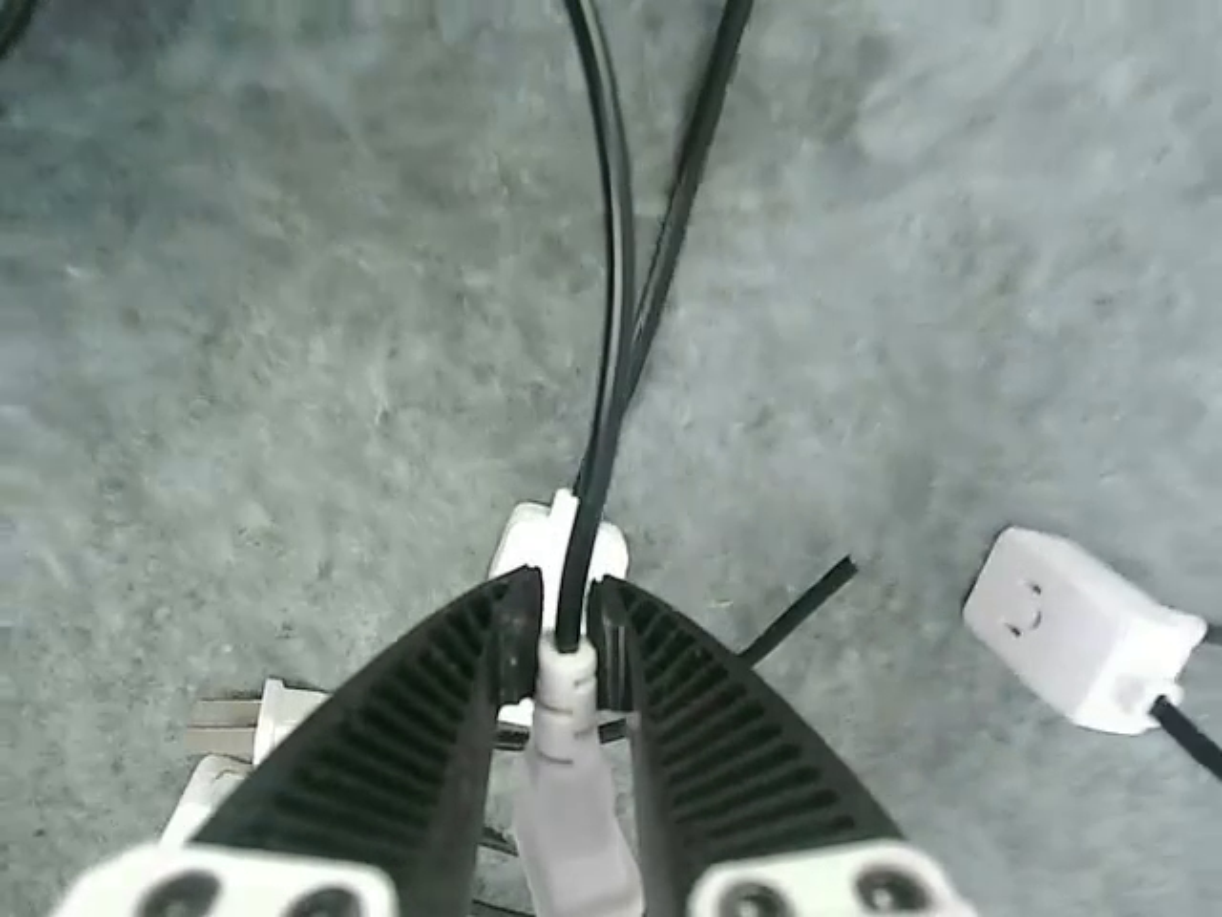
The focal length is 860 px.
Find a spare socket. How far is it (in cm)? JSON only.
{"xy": [1070, 627], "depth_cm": 19.5}
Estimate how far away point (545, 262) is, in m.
0.188
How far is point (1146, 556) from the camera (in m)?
0.237
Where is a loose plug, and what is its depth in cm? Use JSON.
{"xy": [245, 723], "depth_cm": 20.9}
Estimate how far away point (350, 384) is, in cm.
19.0
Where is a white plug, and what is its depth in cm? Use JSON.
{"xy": [564, 767], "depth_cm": 12.8}
